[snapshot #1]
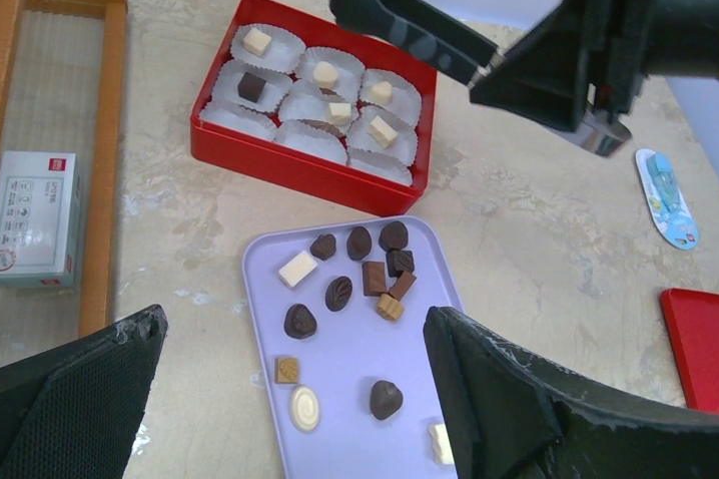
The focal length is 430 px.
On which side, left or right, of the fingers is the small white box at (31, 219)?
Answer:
left
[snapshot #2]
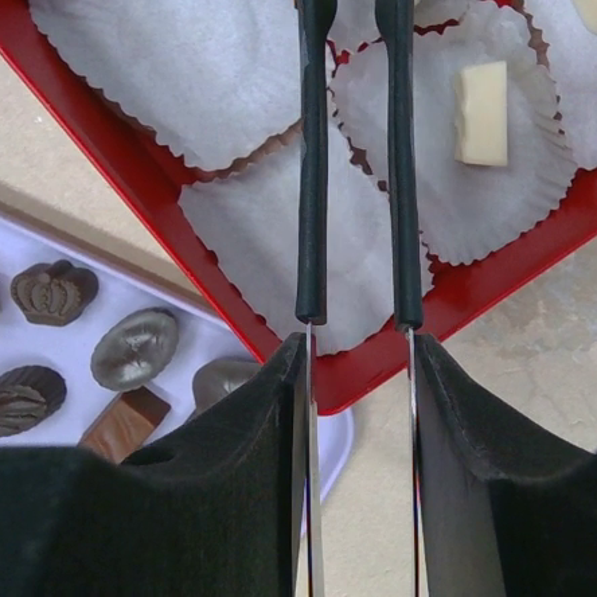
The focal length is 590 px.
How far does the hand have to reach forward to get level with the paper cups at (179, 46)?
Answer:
4.5 inches
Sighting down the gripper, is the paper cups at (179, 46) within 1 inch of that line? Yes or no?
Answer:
no
